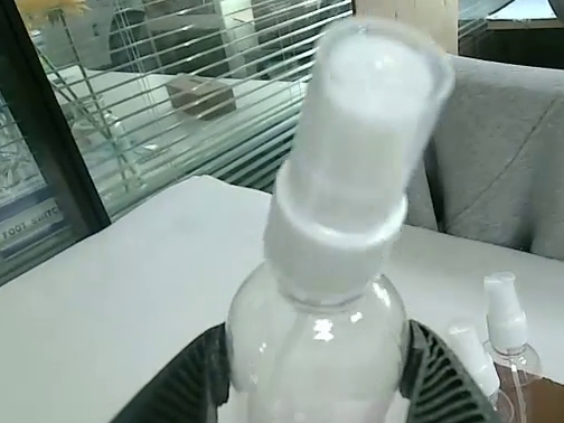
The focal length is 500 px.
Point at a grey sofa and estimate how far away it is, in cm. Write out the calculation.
Position in the image: (558, 159)
Edges: (545, 255), (563, 71)
Apparent size = √((563 − 545)² + (255 − 71)²) = 185 px
Physical size ≈ 17.4 cm
Distance = focal length × physical size / apparent size = 500 × 17.4 / 185 = 47.0 cm
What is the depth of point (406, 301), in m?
0.499
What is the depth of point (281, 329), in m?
0.113
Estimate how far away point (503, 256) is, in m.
0.529
